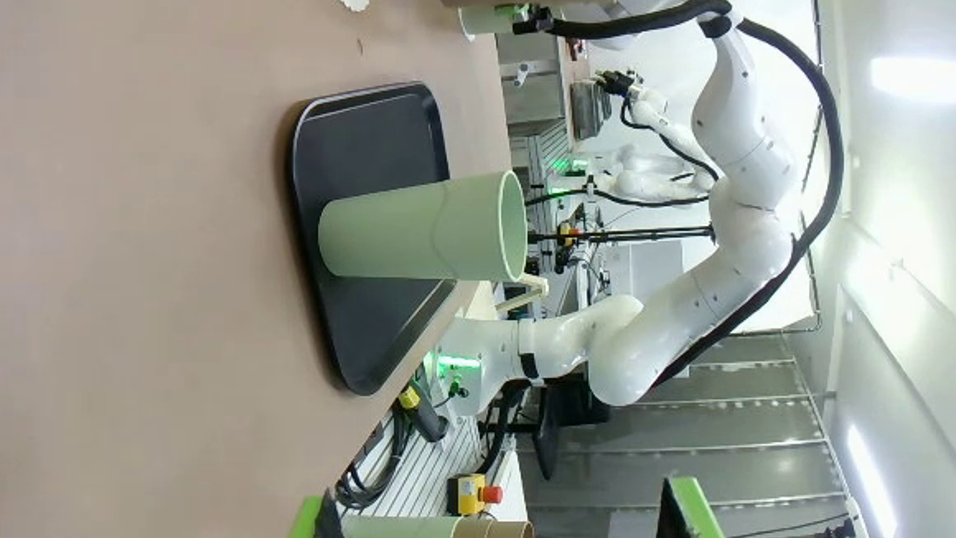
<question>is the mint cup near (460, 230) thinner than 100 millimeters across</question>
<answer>yes</answer>
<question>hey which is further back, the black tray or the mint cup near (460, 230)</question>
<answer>black tray</answer>
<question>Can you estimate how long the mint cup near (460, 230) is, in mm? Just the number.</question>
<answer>168</answer>
